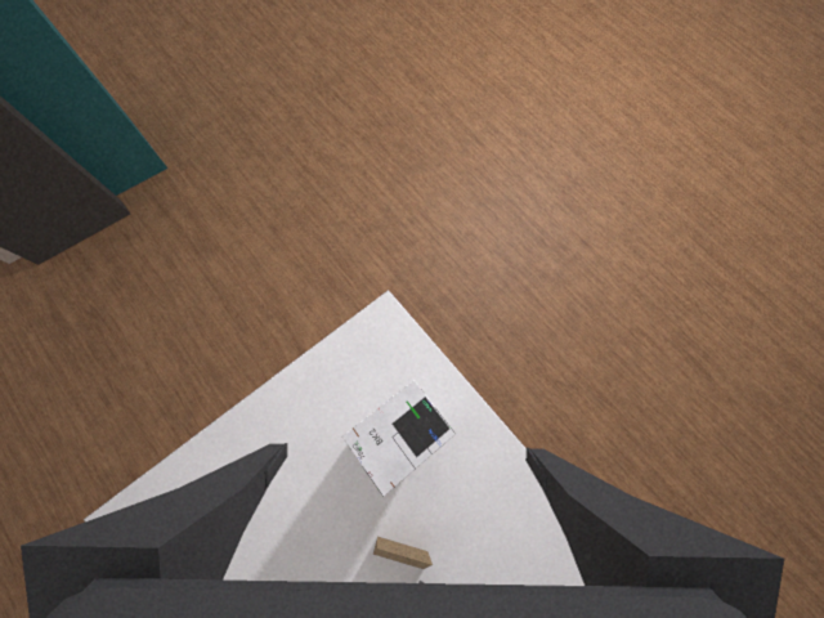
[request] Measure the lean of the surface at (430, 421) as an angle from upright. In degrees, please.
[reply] 90
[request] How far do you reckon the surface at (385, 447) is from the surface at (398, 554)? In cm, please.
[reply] 18.9
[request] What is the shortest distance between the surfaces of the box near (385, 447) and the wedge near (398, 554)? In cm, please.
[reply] 7.8
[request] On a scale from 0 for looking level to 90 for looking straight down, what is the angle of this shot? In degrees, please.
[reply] 71
